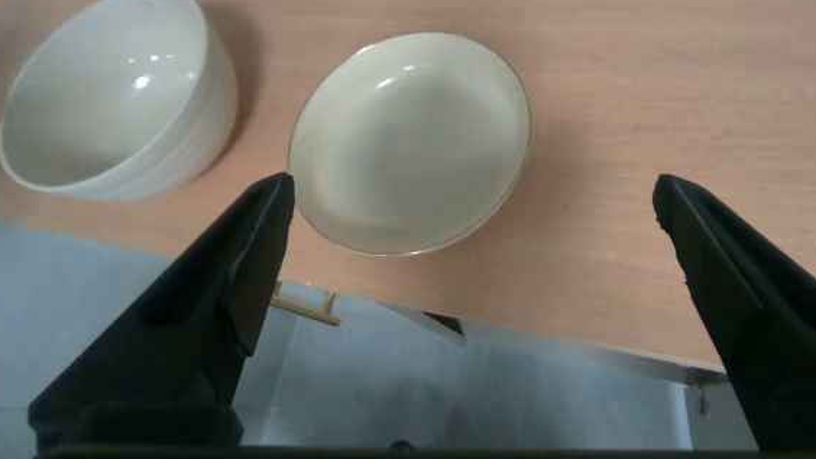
* **object width the shallow bowl seen at <413, 141>:** 5.2 inches
* **the shallow bowl seen at <413, 141> depth from viewpoint:** 10.8 inches
* **depth at the deep bowl seen at <119, 90>:** 12.8 inches
